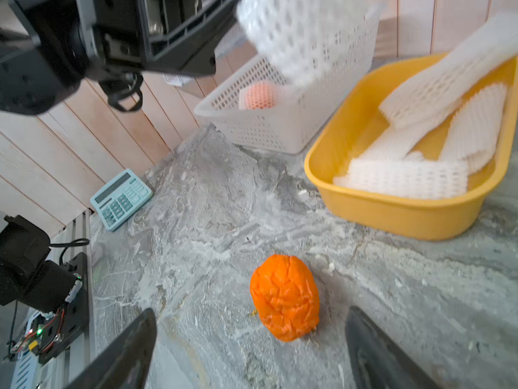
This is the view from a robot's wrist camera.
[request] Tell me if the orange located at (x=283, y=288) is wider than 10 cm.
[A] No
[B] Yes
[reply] [A] No
